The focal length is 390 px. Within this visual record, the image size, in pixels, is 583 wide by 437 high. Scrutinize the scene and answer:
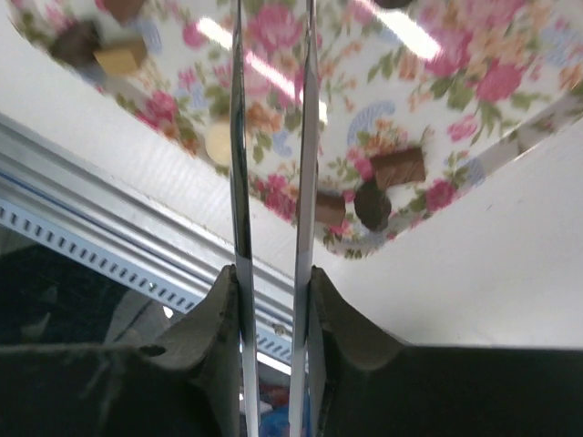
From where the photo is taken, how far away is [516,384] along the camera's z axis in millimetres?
32

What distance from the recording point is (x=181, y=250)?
0.369 meters

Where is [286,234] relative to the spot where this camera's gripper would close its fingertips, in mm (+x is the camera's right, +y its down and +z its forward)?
(1, -5, 189)

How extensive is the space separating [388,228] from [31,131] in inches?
11.17

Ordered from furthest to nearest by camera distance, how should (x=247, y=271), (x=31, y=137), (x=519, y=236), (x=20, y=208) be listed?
(x=20, y=208) > (x=519, y=236) > (x=31, y=137) > (x=247, y=271)

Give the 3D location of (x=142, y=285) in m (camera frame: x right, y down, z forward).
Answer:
(-0.156, 0.070, 0.406)

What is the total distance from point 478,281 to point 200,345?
0.346 meters

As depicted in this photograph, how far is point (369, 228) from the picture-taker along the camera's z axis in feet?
0.954

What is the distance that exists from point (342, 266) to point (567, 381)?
1.086ft

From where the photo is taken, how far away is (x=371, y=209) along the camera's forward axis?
0.938ft

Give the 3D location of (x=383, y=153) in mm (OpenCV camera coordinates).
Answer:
(64, -45, 277)

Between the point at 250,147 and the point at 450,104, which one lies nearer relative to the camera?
the point at 450,104

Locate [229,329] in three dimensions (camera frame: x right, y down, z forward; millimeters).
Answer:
(-14, 24, 86)

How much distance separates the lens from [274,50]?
23.5 cm

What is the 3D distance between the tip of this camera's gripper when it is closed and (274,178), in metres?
0.157

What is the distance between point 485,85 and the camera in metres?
0.241

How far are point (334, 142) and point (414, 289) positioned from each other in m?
0.179

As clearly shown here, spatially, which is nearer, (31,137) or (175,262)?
(31,137)

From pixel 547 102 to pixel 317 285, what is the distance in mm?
219

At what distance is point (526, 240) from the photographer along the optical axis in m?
0.324

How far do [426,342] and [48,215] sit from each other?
1.322 feet

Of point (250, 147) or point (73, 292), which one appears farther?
point (73, 292)

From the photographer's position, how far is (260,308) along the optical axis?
1.357 feet

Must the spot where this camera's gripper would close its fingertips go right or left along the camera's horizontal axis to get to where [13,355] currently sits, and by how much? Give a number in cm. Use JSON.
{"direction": "left", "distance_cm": 1.8}

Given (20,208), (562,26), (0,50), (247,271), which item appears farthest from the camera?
(20,208)

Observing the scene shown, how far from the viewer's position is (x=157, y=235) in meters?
0.358

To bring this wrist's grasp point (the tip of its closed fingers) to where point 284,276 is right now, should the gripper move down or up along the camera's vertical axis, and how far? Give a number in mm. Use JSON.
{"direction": "down", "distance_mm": 36}
